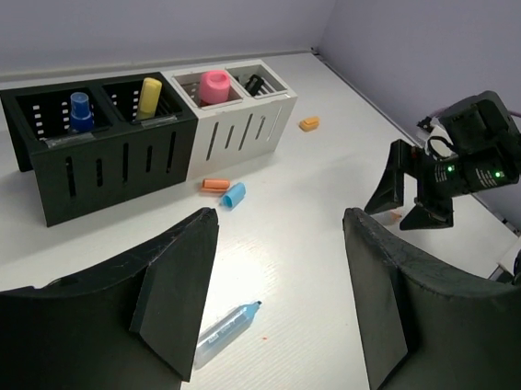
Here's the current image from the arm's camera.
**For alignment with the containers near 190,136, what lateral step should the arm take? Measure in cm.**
For the containers near 190,136: 13.2 cm left.

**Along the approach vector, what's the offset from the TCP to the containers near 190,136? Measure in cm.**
Roughly 26.2 cm ahead of the tips.

